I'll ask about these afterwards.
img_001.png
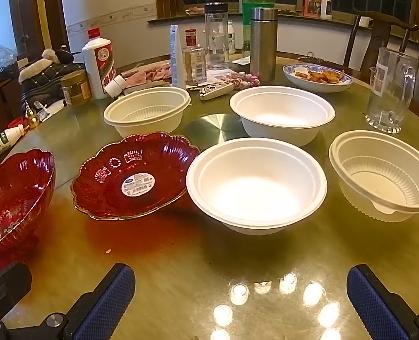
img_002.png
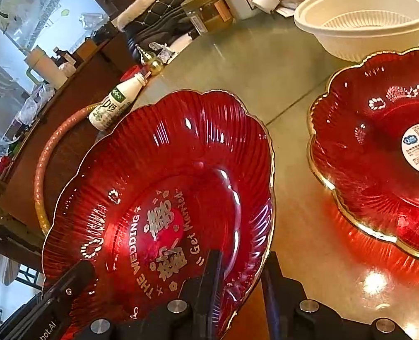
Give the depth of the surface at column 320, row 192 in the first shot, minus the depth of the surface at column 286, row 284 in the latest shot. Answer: 13 cm
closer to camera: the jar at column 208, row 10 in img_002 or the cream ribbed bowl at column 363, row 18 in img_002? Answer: the cream ribbed bowl
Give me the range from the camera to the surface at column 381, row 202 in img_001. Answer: 19 cm
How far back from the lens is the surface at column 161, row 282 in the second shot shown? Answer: 16 cm
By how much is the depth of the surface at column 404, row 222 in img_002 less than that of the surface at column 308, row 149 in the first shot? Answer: 28 cm
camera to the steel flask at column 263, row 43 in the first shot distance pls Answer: 55 cm
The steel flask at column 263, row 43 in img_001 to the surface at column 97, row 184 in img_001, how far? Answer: 48 cm
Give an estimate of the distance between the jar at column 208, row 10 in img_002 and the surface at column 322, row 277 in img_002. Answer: 44 cm
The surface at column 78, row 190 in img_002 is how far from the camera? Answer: 21 cm
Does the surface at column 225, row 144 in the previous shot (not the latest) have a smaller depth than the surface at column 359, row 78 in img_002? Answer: no
